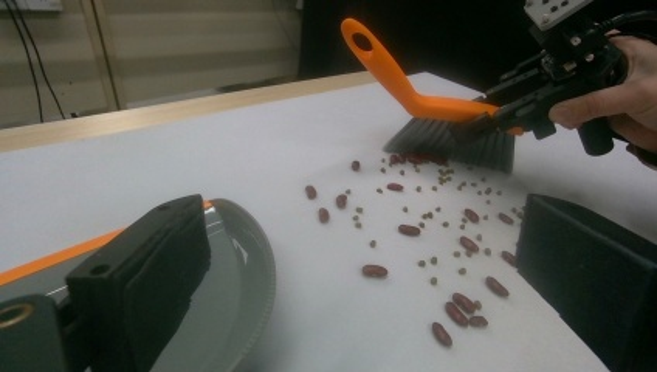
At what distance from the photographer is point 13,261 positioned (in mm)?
205

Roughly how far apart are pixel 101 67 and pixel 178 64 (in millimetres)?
285

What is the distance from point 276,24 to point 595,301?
5.739ft

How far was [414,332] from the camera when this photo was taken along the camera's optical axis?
199 mm

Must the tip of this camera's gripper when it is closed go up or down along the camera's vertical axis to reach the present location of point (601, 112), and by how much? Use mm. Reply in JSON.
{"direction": "up", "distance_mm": 66}

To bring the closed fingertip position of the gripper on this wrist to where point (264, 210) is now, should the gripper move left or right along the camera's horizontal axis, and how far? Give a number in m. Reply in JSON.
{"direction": "left", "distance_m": 0.062}

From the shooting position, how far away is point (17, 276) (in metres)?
0.187

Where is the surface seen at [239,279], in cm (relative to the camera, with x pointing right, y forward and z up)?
(-5.6, 21.1, -5.9)

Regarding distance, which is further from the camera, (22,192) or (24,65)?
(24,65)

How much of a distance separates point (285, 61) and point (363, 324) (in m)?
1.718

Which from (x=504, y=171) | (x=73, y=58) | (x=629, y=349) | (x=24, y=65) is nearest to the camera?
(x=629, y=349)

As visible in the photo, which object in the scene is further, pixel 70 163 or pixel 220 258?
pixel 70 163

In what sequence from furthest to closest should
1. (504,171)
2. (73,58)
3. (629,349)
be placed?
(73,58) > (504,171) > (629,349)

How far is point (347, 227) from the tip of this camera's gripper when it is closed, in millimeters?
157

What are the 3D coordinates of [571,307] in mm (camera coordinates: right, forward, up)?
(54, 74, -27)

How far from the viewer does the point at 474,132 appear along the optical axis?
0.324 meters

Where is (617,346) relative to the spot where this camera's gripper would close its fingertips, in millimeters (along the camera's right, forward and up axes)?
(46, -50, -23)

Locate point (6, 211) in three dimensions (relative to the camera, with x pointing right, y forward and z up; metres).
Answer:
(-0.227, 0.236, -0.018)

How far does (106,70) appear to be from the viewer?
1.234m

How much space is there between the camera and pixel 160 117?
0.425 meters

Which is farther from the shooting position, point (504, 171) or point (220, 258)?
point (504, 171)

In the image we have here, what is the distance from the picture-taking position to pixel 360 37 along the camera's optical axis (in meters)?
0.300

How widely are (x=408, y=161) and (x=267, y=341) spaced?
9.72 inches

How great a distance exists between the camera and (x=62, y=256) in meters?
0.204

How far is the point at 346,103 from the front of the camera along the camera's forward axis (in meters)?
0.488

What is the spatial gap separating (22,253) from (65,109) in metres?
1.278

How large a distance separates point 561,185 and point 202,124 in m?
0.405
